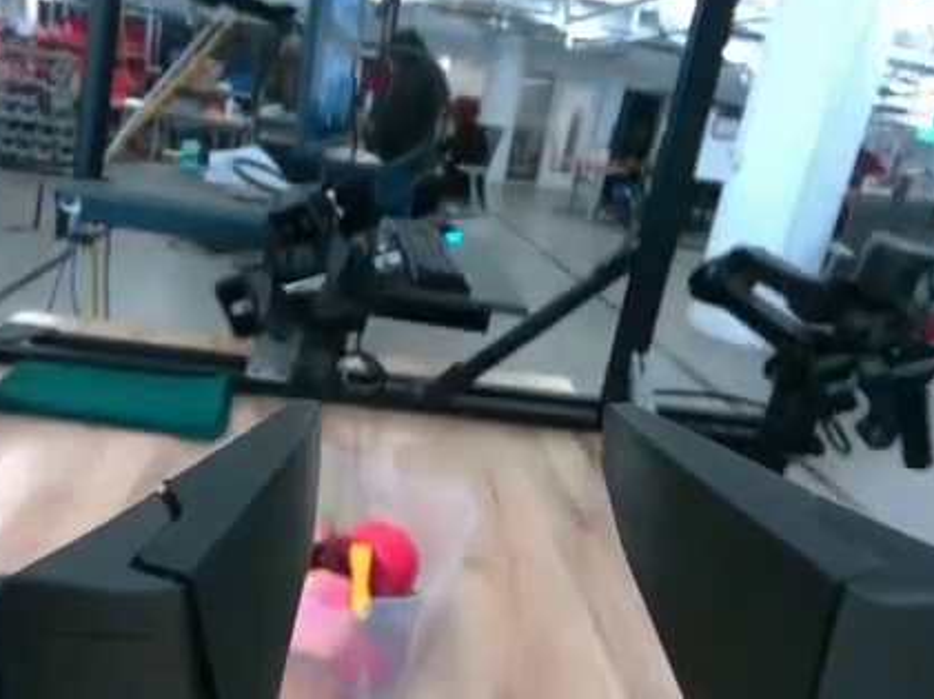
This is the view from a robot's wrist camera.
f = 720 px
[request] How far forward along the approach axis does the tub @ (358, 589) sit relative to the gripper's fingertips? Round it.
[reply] Around 10 in forward.
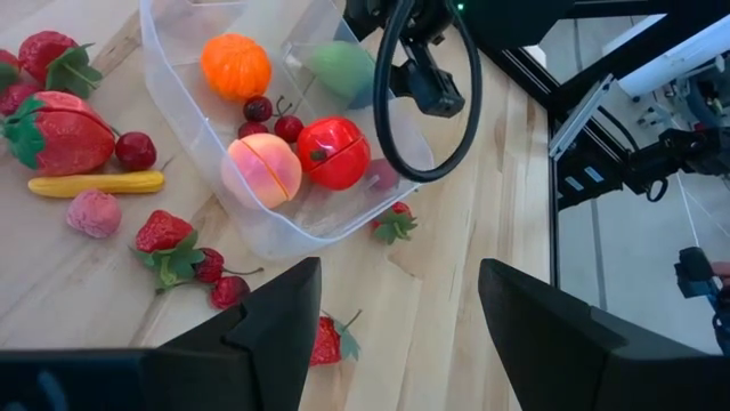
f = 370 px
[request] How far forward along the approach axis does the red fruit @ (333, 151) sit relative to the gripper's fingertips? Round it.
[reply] Around 7 in forward.
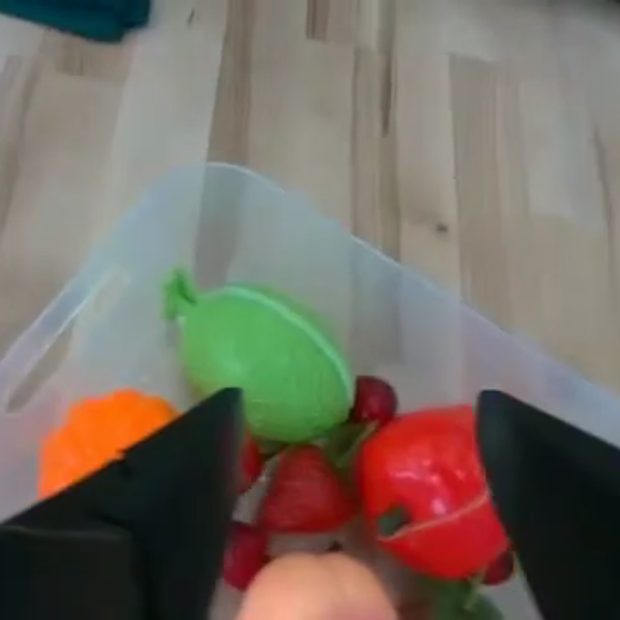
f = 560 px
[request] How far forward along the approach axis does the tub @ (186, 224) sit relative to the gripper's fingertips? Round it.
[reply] Around 6 in forward.
